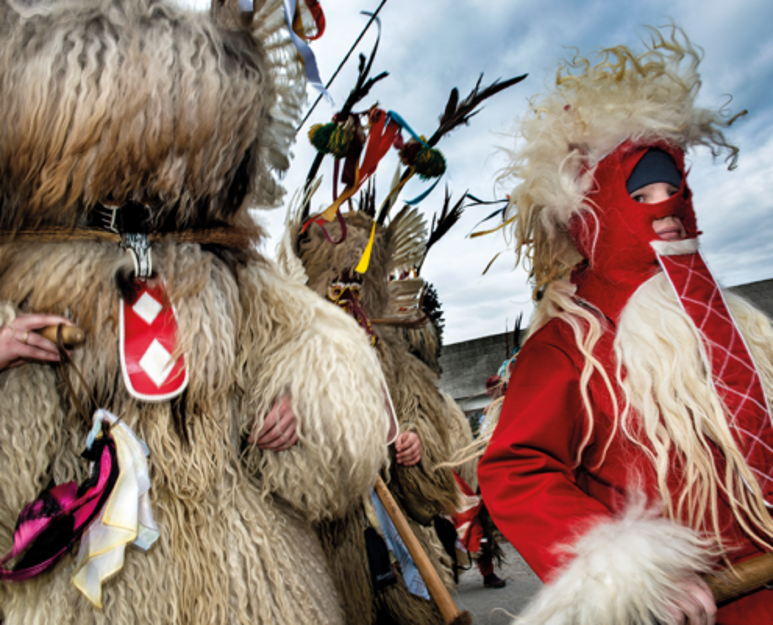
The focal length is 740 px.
Give me the depth of the diamond-patterned cloth @ [150, 344]. Give it in cm.
113.6
The red costume sleeve is how far from the camera? Give it in cm.
109.9
Say the depth of the red face mask. Give it in cm.
121.1
